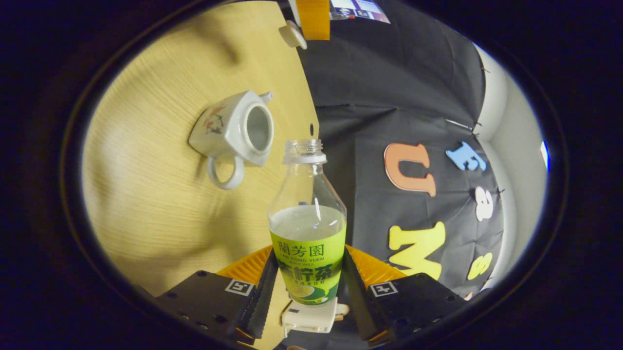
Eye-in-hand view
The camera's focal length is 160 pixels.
distance camera pixel column 412, row 132
Round it.
Answer: 83 cm
For this image, determine the depth of pixel column 437, row 214. Round it.
Answer: 57 cm
Between pixel column 260, row 65 and pixel column 197, row 104, what's closest to the camera?
Answer: Pixel column 197, row 104
Pixel column 375, row 132 and pixel column 230, row 196: which one is nearer to the camera?
Answer: Pixel column 230, row 196
the camera and pixel column 423, row 105 less than 200 cm apart? Reply YES or NO.
Answer: YES
